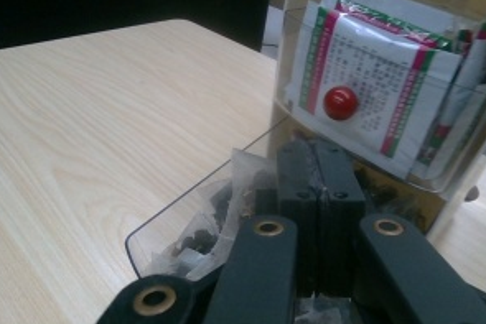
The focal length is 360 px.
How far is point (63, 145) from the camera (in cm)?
33.6
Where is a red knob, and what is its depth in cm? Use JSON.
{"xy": [340, 99], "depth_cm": 17.6}
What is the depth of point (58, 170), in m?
0.309
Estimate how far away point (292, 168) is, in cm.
10.1
